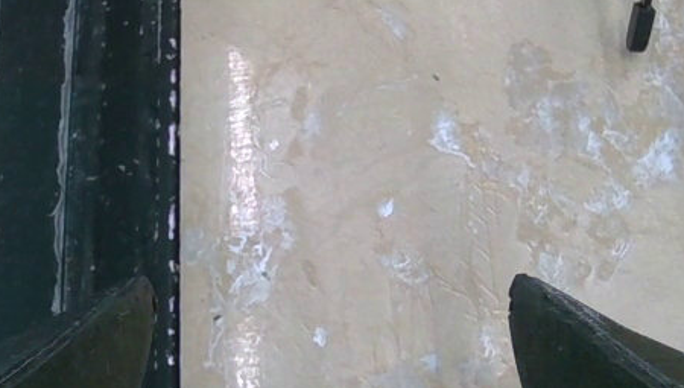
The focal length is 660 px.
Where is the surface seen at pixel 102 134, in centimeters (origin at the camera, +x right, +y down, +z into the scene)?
(-13.2, -3.2, 36.1)

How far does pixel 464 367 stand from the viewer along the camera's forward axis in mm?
304

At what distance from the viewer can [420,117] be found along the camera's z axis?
33.9 centimetres

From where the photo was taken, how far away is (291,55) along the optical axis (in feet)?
1.18

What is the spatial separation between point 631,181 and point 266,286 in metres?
0.18

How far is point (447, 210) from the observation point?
0.32 meters

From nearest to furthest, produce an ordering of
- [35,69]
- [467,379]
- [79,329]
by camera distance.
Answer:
1. [79,329]
2. [467,379]
3. [35,69]

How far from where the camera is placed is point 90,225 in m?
0.35

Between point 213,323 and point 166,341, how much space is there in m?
0.03

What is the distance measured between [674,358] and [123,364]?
9.6cm

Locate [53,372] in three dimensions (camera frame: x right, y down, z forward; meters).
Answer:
(-0.041, 0.025, 0.091)

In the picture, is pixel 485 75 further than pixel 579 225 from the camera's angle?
Yes

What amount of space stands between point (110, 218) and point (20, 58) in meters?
0.12

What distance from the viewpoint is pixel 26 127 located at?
36.6 cm

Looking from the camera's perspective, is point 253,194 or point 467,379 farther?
point 253,194

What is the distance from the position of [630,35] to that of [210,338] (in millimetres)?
253

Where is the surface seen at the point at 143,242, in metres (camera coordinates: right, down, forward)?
(-0.103, 0.025, 0.342)

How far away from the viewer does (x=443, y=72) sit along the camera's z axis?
1.127 feet

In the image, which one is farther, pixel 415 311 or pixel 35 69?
pixel 35 69

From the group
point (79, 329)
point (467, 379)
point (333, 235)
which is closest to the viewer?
point (79, 329)

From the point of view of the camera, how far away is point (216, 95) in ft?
1.19

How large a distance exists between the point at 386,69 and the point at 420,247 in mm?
96

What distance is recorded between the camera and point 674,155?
1.030 ft
